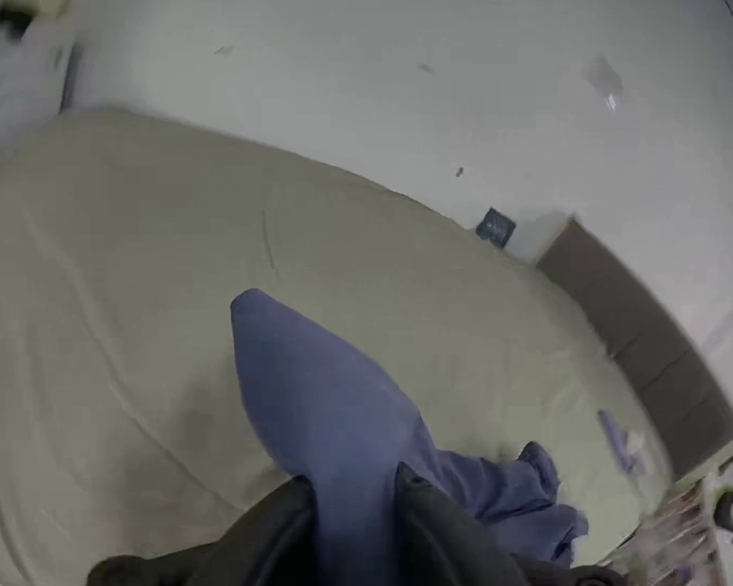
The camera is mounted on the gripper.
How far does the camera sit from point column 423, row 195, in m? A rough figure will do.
Point column 423, row 195 sits about 1.17 metres away.
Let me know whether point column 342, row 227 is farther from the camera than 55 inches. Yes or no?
no
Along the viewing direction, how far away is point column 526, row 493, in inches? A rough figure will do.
Somewhere near 10 inches.
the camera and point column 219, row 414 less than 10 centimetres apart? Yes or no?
no
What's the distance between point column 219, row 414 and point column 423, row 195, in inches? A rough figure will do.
I get 44 inches.
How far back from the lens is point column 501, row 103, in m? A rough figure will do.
0.95 metres from the camera.
